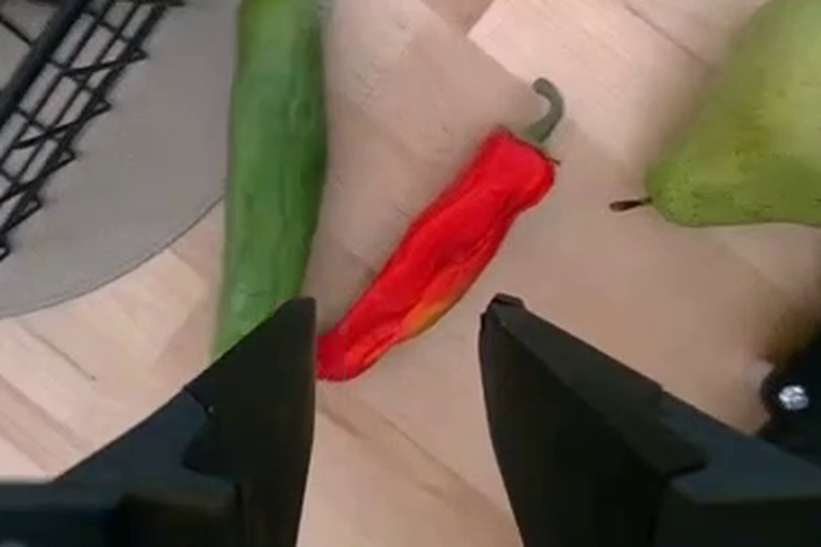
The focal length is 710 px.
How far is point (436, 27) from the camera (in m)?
0.278
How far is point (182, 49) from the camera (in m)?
0.287
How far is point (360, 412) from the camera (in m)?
0.300
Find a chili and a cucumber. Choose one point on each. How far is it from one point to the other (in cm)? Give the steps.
Chili: at (436, 254), depth: about 25.4 cm
Cucumber: at (272, 149), depth: about 25.2 cm
Difference across the image: about 7.0 cm
Depth difference = 25.4 - 25.2 = 0.2 cm
Total distance = sqrt(difference across the image^2 + depth difference^2) = sqrt(7.0^2 + 0.2^2) = 7.0 cm
